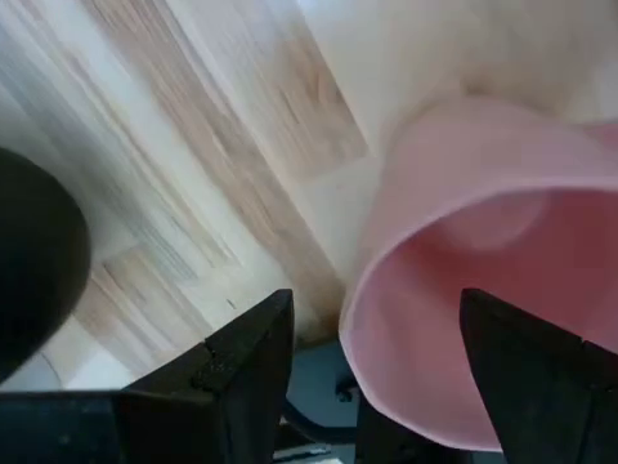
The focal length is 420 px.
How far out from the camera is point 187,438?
0.049 meters

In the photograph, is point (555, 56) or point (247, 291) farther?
point (247, 291)

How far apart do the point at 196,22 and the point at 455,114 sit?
118 millimetres

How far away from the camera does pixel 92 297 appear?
0.875ft

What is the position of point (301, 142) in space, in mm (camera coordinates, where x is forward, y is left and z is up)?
(201, 3, 43)

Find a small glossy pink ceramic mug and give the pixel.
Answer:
[568, 264]

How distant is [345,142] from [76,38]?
130 mm

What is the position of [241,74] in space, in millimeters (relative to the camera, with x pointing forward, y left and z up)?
(192, 30, 71)

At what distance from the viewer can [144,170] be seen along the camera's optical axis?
8.74 inches

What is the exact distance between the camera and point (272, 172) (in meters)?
0.211

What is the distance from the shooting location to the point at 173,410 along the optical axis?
0.046 m

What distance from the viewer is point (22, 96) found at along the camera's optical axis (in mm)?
213

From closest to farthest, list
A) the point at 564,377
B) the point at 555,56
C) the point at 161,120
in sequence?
the point at 564,377
the point at 555,56
the point at 161,120

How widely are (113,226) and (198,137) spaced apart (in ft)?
0.249

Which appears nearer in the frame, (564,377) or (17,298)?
(564,377)

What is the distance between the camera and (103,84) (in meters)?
0.205

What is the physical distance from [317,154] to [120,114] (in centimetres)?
9.9

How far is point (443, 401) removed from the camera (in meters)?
0.127
